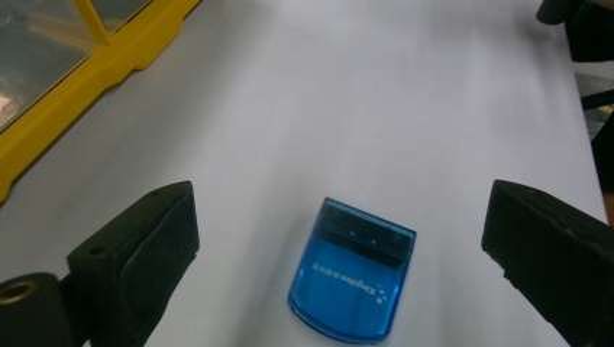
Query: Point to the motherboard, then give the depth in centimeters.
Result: not in view
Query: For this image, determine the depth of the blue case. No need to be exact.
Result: 15 centimeters
